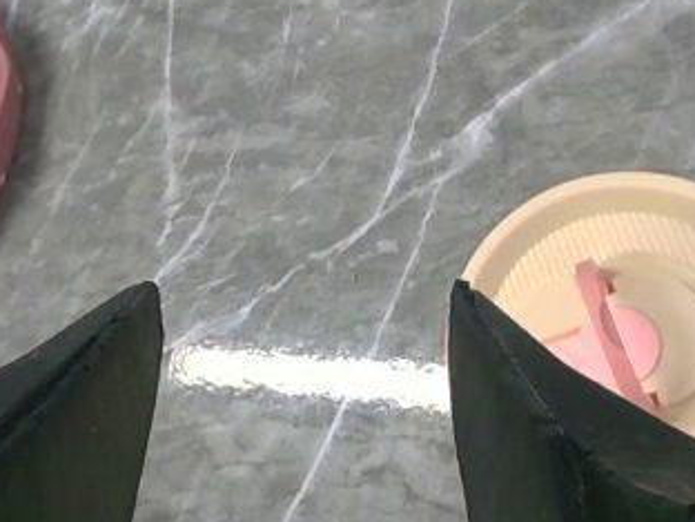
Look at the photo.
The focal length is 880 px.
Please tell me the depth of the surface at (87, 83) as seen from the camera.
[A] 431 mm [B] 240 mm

A

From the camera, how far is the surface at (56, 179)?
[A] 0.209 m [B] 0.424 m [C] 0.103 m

B

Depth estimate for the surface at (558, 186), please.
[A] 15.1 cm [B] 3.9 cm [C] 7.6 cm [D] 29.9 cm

D

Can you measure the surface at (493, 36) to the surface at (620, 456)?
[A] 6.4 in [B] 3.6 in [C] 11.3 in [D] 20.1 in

C

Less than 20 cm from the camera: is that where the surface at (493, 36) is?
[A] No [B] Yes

A

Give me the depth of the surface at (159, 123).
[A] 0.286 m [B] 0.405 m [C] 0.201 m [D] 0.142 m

B

